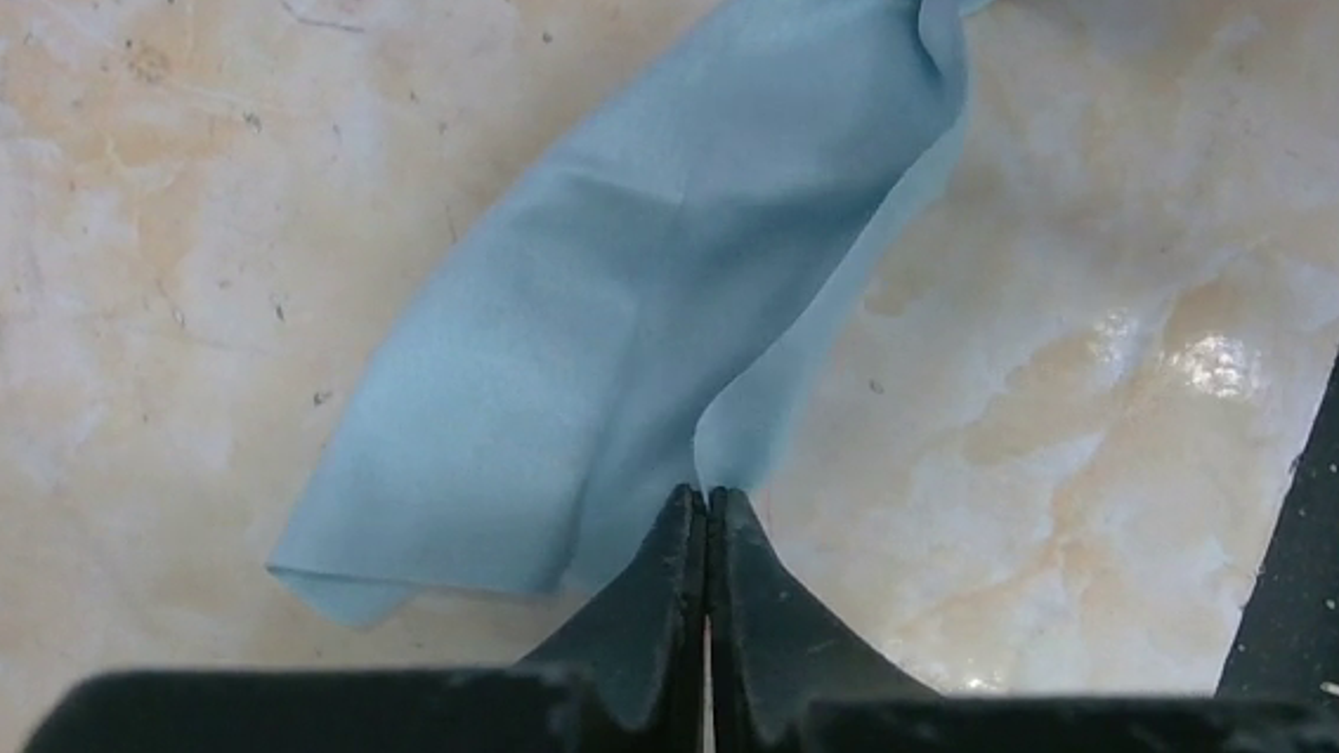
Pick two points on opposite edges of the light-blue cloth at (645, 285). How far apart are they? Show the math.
Physical size ≈ 5.8 cm
Opposite edges: (520, 180), (795, 411)
Size in pixels = √((795 − 520)² + (411 − 180)²) = 359 px
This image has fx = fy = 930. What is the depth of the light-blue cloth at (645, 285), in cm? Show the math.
Distance from the camera = focal length × physical size ÷ size in pixels = 930 × 5.8 ÷ 359 = 15.0 cm
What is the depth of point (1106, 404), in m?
0.15
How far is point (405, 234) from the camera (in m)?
0.16
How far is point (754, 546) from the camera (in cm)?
11.7
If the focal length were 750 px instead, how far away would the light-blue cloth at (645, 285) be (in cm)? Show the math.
Distance from the camera = focal length × physical size ÷ size in pixels = 750 × 5.8 ÷ 359 = 12.1 cm
